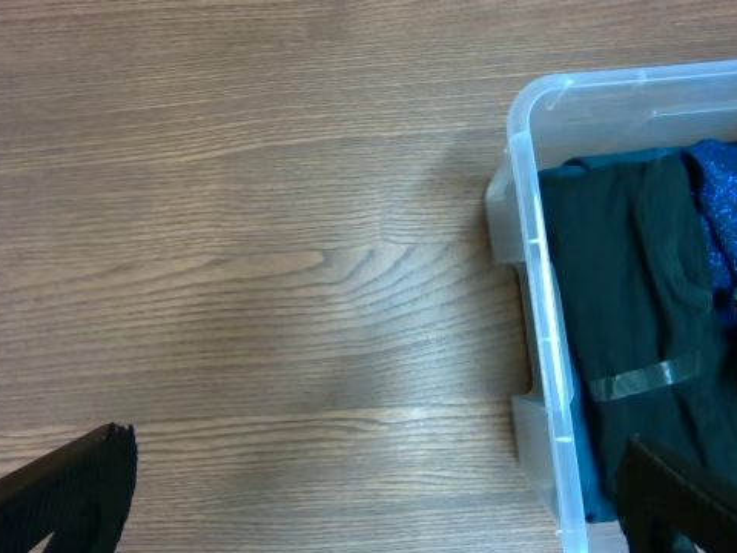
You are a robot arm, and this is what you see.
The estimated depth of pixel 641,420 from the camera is 27.7 cm.
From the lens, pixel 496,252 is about 38.8 cm away.
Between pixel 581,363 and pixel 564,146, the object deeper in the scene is pixel 564,146.
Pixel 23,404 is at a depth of 37.9 cm.
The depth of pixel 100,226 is 39.2 cm.
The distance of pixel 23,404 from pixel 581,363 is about 40.0 cm.
